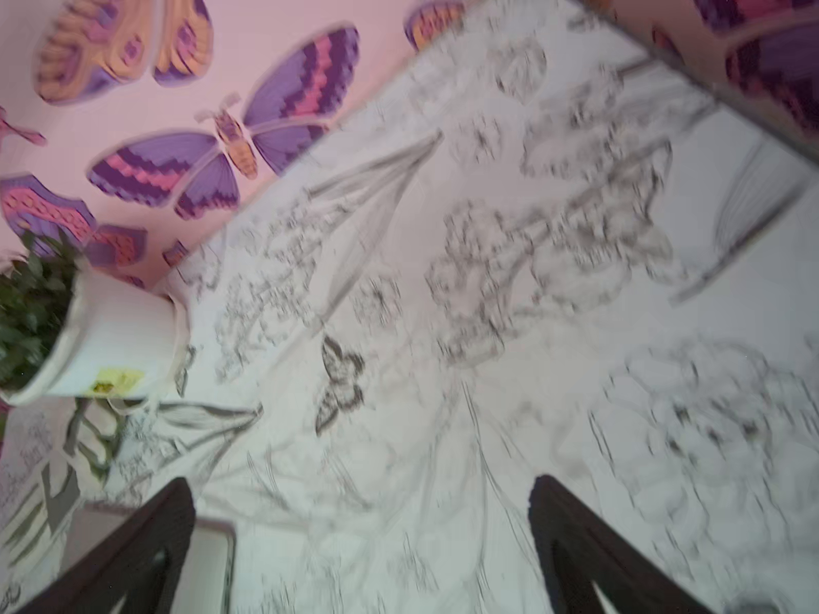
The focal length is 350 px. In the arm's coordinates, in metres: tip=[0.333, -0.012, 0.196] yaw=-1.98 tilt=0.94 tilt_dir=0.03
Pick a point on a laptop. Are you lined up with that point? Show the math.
Laptop: pixel (212, 563)
Where the gripper would land, going straight down: (495, 462)
Gap right in the picture ≈ -0.280 m
Gap up in the picture ≈ -0.096 m
Picture right, in the arm's axes = (cos(yaw), sin(yaw)) = (cos(-1.98), sin(-1.98)) = (-0.398, -0.917)
Picture up, in the arm's axes = (-sin(yaw), cos(yaw)) = (0.917, -0.398)
Move = gap right × picture right + gap up × picture up = -0.280 × (-0.398, -0.917) + (-0.096) × (0.917, -0.398) = (0.023, 0.295) m
Target = tip + move = (0.333, -0.012) + (0.023, 0.295) = (0.356, 0.283) m
Distance to move = √(0.023² + 0.295²) = 0.296 m
Lined up (within 0.02 m)? 0.296 ≥ 0.02, so no
